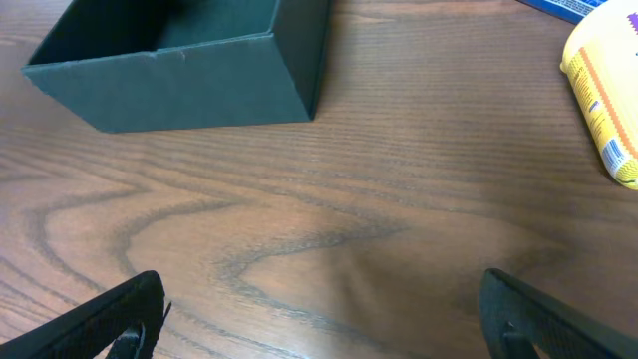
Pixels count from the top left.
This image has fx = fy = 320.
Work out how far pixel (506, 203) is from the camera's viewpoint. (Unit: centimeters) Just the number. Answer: 17.7
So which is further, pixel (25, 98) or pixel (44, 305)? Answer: pixel (25, 98)
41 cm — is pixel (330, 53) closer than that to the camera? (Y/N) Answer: Y.
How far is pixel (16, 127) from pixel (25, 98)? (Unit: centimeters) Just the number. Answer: 4.3
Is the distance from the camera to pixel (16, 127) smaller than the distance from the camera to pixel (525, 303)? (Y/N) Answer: N.
